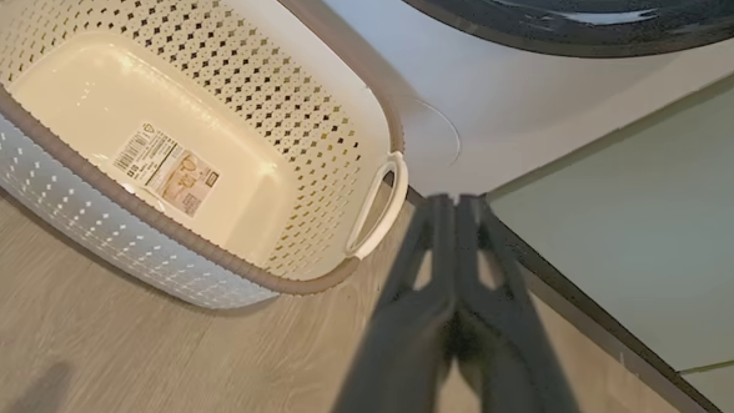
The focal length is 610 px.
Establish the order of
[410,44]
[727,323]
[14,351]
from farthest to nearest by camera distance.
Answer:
[727,323], [410,44], [14,351]

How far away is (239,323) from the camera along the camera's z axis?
0.57 m

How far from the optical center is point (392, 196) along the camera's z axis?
50.4 cm

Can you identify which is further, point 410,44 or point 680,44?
point 410,44

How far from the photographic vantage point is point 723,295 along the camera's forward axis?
26.14 inches

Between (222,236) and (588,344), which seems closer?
(222,236)

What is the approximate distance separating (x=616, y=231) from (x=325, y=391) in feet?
1.11

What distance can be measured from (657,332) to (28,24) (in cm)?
74.6

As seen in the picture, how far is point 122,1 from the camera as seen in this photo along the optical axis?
54.0cm

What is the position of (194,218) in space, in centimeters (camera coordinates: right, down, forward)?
(-14.8, 1.0, 56.7)

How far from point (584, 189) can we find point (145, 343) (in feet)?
1.37

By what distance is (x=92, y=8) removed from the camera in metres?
0.53

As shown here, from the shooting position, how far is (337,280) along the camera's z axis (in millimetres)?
456

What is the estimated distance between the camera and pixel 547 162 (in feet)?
1.96

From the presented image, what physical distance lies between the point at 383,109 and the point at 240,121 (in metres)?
0.15

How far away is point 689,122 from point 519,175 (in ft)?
0.59

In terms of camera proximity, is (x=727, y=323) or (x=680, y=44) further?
(x=727, y=323)

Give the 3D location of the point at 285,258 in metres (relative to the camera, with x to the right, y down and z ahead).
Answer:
(-0.069, 0.045, 0.562)

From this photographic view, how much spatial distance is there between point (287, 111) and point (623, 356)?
632mm

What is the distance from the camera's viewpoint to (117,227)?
0.43 meters

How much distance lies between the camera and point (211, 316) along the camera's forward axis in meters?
0.55

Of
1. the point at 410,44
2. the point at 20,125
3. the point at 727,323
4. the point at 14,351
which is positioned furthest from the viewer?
the point at 727,323

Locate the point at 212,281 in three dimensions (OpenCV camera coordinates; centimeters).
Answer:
(-10.5, 5.1, 45.6)
